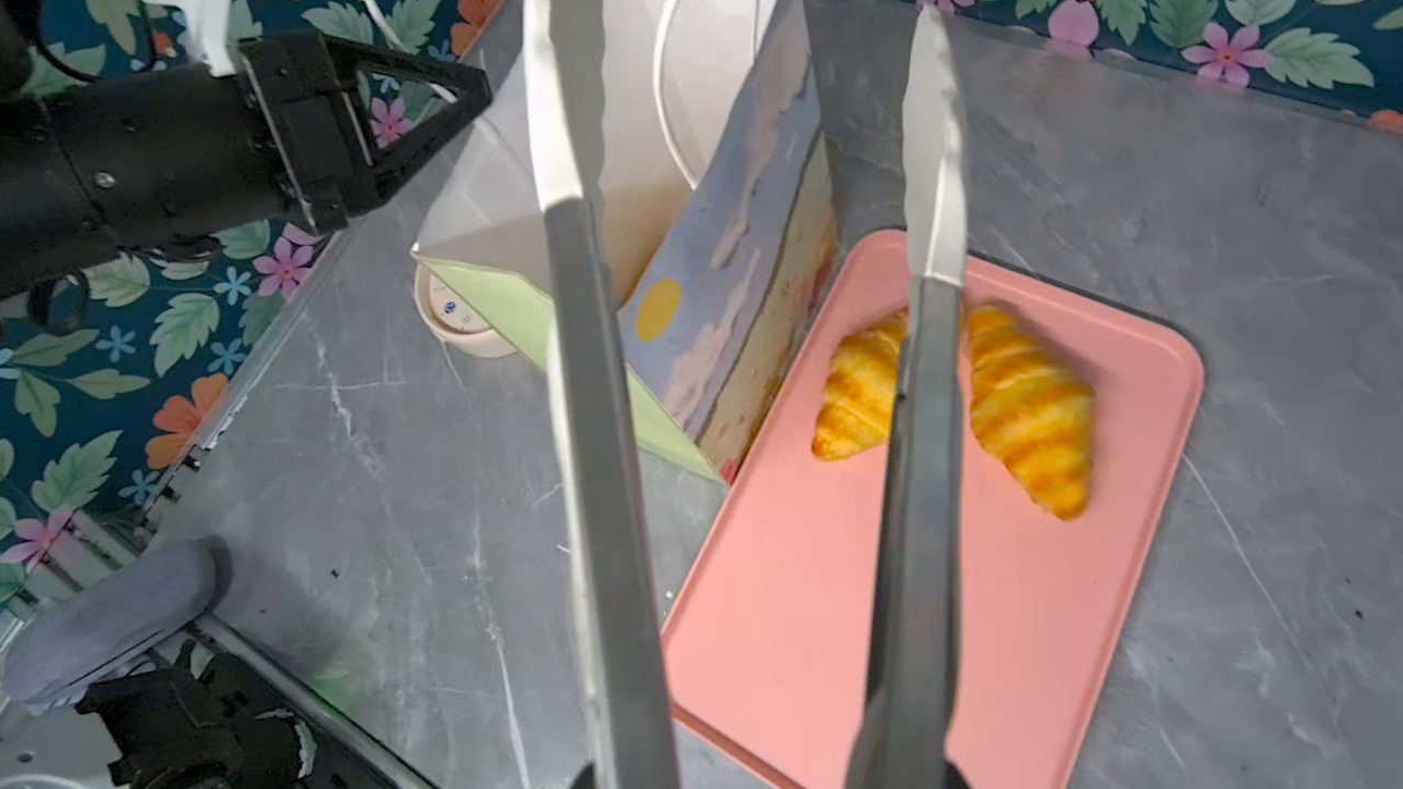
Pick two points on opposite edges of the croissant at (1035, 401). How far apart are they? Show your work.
Physical span ≈ 7.3 cm
Edges: (987, 452), (1068, 369)
Span in the image = √((1068 - 987)² + (452 - 369)²) = 116 px
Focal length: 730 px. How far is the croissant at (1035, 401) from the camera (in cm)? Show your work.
Depth = focal length × physical span / span in the image = 730 × 7.3 / 116 = 45.9 cm
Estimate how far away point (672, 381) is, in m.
0.39
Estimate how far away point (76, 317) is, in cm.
60.6
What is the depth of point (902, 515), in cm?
8.4
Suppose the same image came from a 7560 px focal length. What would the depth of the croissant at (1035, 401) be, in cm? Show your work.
Depth = focal length × physical span / span in the image = 7560 × 7.3 / 116 = 475.8 cm
